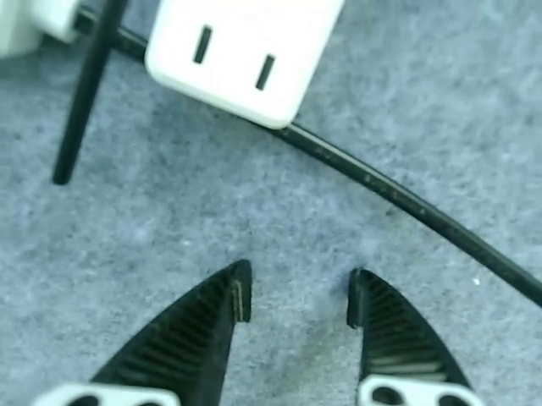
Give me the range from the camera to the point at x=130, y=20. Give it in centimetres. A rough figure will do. 9 centimetres
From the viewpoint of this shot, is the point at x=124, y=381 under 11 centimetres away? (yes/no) yes
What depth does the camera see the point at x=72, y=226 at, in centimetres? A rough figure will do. 11 centimetres
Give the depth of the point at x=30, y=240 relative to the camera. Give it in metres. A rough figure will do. 0.12 metres
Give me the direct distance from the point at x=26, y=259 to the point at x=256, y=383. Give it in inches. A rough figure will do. 4 inches
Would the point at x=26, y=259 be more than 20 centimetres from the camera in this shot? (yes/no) no
